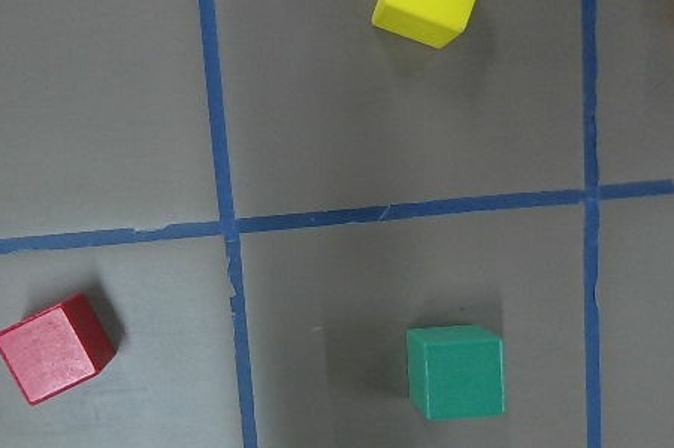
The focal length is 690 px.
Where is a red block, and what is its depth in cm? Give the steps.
Position in the image: (59, 348)
Edge pixels: (12, 372), (101, 326)
Size in the image = sqrt((101 - 12)^2 + (372 - 326)^2) = 100 px
True size ≈ 6.3 cm
Distance = focal length * true size / size in the image = 690 * 6.3 / 100 = 43.5 cm
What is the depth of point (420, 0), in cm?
39.9
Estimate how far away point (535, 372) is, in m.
0.48
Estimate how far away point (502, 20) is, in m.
0.44
